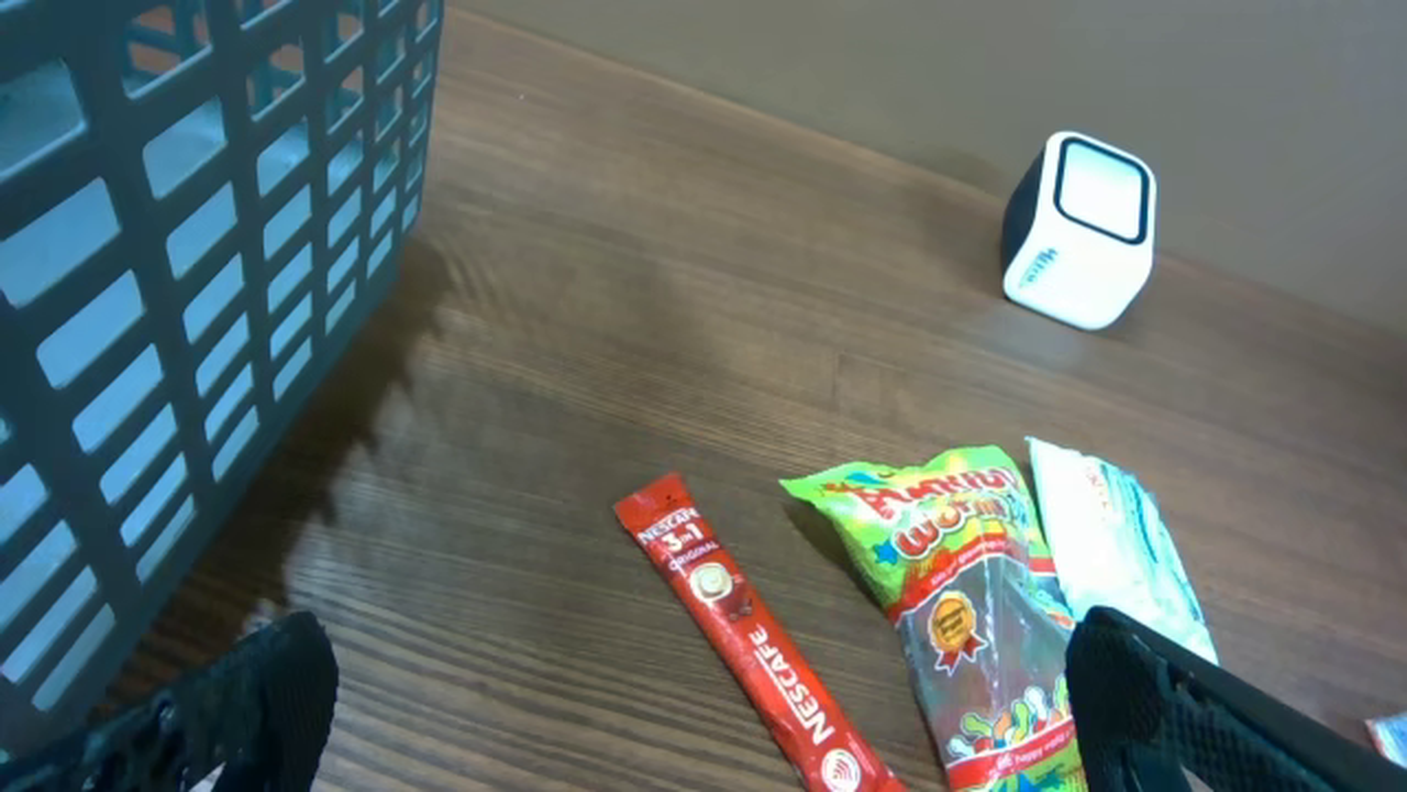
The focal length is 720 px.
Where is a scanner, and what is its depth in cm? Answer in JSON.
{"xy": [1076, 232], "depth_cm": 49.1}
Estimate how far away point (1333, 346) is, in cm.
61.9
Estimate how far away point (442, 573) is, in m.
0.281
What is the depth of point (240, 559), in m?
0.264
